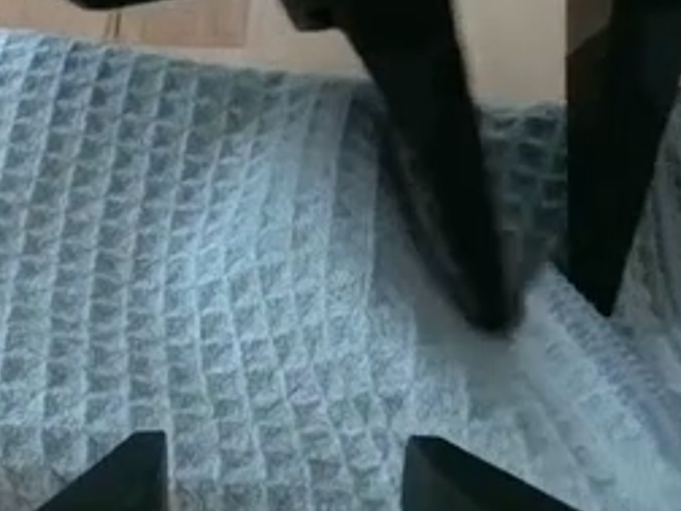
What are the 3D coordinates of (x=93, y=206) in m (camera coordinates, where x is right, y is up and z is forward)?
(-0.051, 0.010, 0.178)

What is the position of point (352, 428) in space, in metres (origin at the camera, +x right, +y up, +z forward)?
(0.002, -0.030, 0.152)

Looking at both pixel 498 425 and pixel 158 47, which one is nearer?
pixel 498 425

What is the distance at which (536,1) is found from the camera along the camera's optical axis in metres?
0.263

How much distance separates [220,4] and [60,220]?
0.109 meters

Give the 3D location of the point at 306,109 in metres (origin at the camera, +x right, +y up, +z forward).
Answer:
(-0.008, 0.030, 0.186)

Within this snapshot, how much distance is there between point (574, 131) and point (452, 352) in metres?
0.046

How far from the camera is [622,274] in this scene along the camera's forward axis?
0.164 metres

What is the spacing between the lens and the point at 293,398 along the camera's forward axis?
0.506 feet

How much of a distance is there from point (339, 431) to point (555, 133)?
7.6cm

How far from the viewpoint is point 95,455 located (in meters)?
0.147

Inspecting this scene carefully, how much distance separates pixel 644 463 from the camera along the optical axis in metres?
0.149

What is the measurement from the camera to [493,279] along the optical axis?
16.1 cm

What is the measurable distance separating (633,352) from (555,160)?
4.1 cm

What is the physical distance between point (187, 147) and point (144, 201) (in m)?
0.016

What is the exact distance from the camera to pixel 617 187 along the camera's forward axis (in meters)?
0.159

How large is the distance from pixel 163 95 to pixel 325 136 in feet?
0.131

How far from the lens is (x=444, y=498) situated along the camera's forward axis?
8.9cm

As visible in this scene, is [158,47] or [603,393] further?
[158,47]

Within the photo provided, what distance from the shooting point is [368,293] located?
16.1cm

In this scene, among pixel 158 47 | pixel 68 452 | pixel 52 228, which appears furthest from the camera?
pixel 158 47

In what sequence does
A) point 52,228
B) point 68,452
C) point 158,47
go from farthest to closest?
point 158,47 > point 52,228 > point 68,452

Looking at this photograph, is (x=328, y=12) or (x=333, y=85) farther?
(x=333, y=85)
